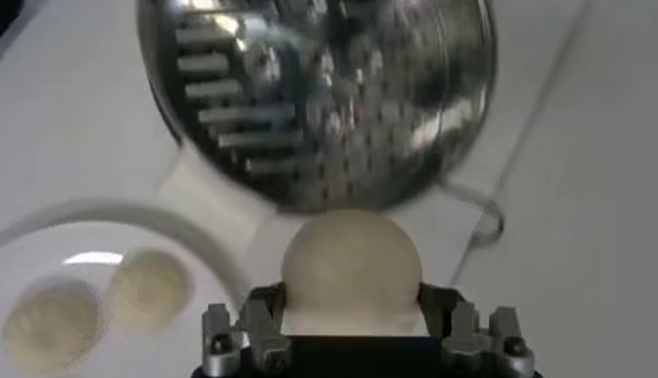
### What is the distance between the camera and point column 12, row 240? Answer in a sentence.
The picture puts point column 12, row 240 at a depth of 44cm.

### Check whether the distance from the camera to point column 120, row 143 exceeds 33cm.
yep

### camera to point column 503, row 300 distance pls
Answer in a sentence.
The z-distance from the camera to point column 503, row 300 is 63cm.

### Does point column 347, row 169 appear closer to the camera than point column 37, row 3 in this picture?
yep

